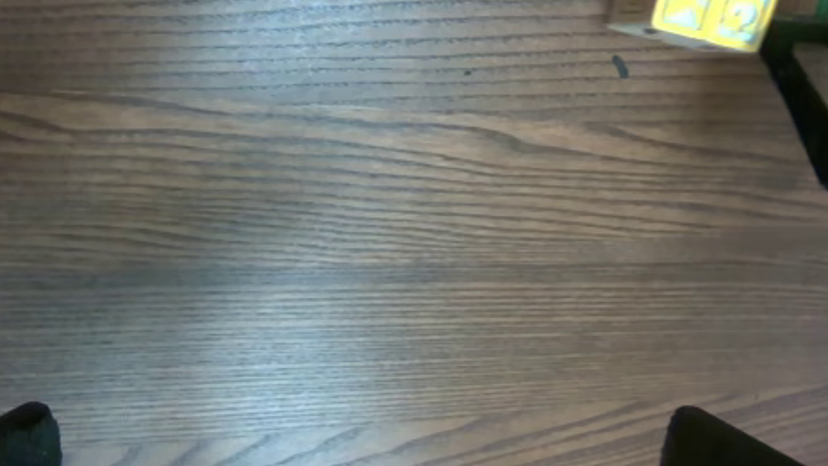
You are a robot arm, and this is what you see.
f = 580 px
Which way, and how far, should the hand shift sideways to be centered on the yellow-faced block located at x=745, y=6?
170 mm right
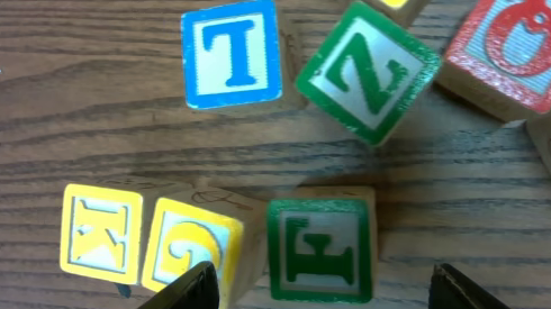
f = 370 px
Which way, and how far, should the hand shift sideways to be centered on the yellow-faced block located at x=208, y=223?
34 mm left
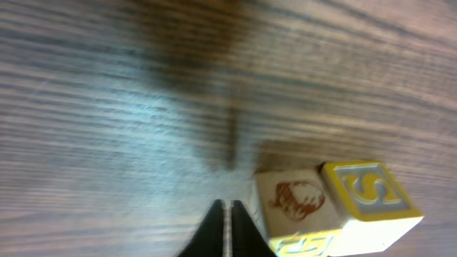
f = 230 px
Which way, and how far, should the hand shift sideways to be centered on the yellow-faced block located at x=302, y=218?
30 mm right
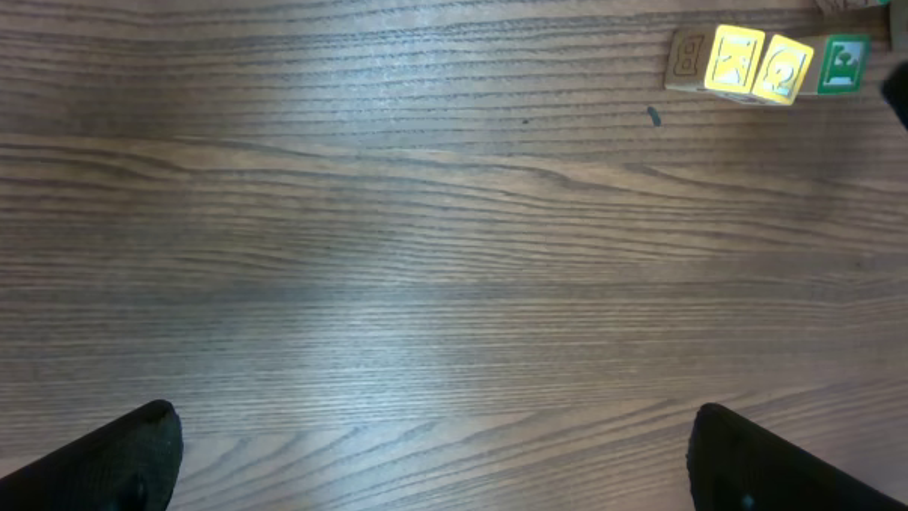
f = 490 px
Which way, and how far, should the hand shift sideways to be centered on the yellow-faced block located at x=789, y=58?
188 mm right
